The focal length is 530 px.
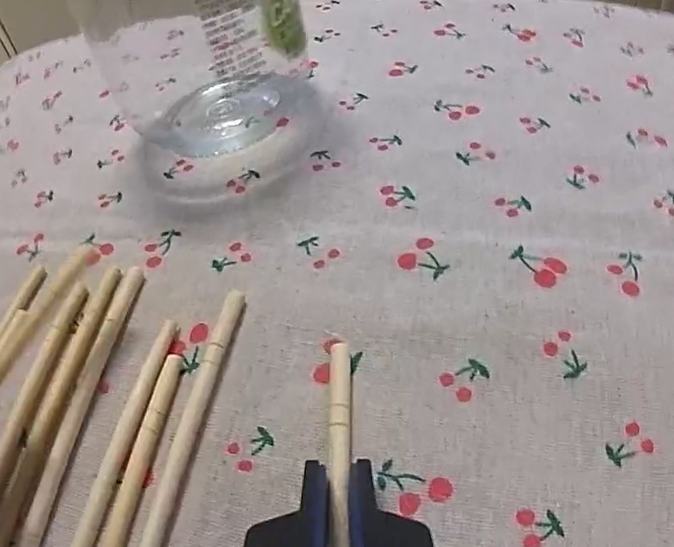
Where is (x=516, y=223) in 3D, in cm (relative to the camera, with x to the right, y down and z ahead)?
(5.7, -1.7, 16.5)

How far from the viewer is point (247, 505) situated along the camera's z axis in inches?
4.79

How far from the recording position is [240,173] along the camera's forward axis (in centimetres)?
20.0

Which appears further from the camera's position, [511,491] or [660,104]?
[660,104]

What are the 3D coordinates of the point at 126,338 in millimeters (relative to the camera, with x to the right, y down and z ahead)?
(-67, 19, 160)

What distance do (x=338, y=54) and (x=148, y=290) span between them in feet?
0.486

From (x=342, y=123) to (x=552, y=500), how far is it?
0.520 feet

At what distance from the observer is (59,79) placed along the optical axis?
290 mm

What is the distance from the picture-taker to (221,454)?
13.1cm

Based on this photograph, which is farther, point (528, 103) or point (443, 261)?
point (528, 103)

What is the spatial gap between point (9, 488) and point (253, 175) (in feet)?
0.456

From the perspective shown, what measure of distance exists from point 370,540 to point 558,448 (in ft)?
0.200

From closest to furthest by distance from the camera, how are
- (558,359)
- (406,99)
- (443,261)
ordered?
(558,359) → (443,261) → (406,99)

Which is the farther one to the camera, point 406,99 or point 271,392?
point 406,99

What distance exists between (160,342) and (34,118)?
20.1cm

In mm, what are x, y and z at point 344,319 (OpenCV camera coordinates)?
(2, 13, 152)

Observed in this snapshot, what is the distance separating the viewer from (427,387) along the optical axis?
135mm

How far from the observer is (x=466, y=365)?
0.450 feet

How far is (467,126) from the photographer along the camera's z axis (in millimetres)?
198

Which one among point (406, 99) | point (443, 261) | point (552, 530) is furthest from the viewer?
point (406, 99)

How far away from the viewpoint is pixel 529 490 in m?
0.114

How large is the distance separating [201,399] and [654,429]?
0.401 ft

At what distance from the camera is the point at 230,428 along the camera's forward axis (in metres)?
0.136
